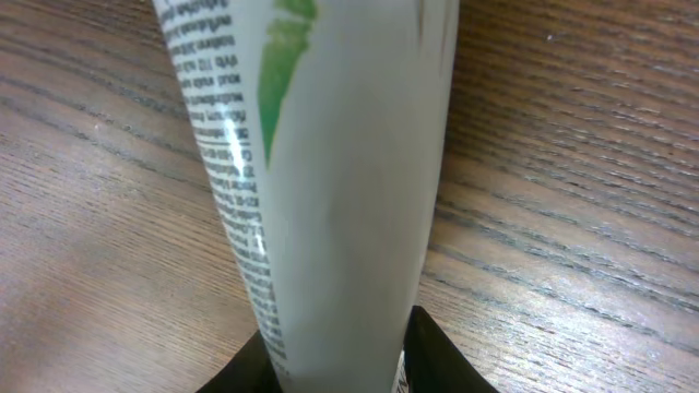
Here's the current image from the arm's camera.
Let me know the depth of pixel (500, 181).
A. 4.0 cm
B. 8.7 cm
B

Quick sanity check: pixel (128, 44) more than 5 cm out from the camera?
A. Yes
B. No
A

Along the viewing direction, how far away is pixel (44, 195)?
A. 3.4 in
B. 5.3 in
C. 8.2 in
B

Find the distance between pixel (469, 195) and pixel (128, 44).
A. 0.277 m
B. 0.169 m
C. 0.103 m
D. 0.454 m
C

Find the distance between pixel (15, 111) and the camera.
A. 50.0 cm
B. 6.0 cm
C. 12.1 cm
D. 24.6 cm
C

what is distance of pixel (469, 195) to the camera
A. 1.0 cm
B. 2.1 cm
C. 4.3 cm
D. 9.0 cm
D

